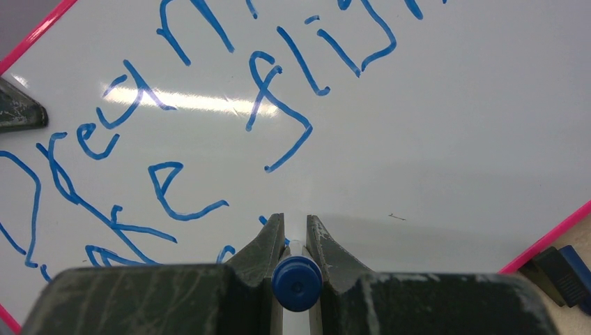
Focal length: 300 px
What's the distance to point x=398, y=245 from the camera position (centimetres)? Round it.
18 cm
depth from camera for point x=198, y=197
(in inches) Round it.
7 in
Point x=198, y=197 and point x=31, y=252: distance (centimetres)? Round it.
12 cm
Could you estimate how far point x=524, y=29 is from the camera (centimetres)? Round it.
17 cm
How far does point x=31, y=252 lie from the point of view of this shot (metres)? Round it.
0.19 m
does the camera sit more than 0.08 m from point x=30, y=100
Yes
